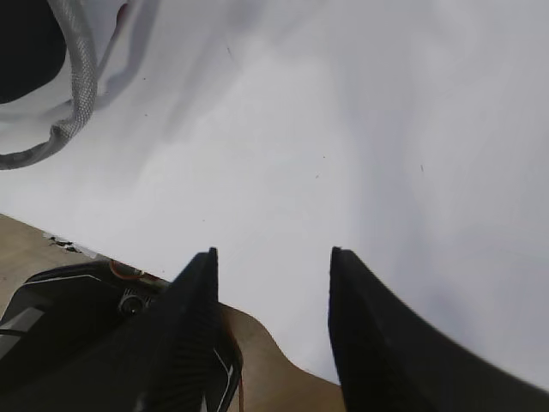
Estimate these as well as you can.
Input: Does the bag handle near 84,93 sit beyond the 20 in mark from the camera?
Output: No
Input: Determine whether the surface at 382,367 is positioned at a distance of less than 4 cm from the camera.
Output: No
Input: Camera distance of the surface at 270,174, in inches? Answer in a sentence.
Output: The surface at 270,174 lies at roughly 14.7 in from the camera.
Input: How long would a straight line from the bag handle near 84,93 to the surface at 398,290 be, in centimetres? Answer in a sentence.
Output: Taking depth into account, the bag handle near 84,93 and the surface at 398,290 are 29.3 cm apart.
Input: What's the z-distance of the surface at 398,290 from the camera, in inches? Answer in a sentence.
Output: The surface at 398,290 appears at a camera distance of 14.5 in.
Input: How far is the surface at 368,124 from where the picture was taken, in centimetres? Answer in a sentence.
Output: The z-distance from the camera to the surface at 368,124 is 38.0 cm.
